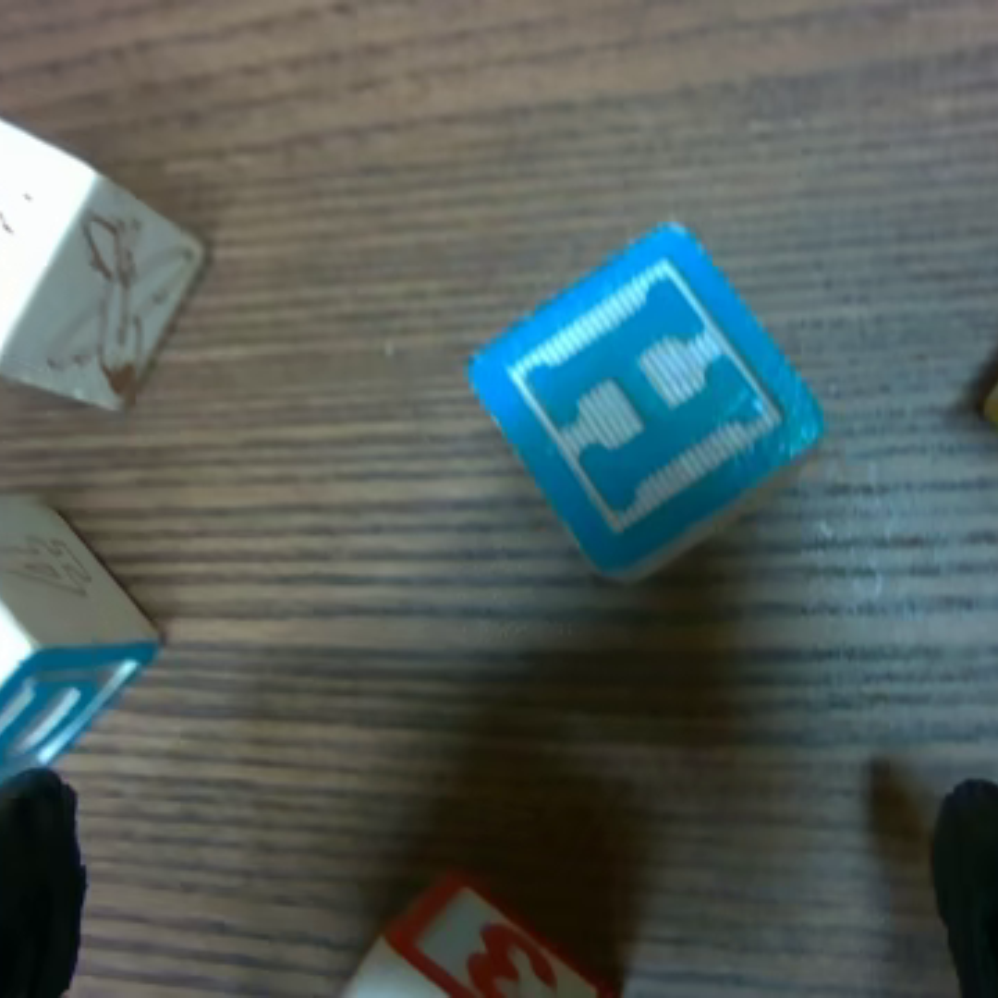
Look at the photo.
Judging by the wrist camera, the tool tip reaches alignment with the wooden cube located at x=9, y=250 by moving up.
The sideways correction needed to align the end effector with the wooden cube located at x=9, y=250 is 7 cm to the left.
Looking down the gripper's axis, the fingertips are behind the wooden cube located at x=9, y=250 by 5 cm.
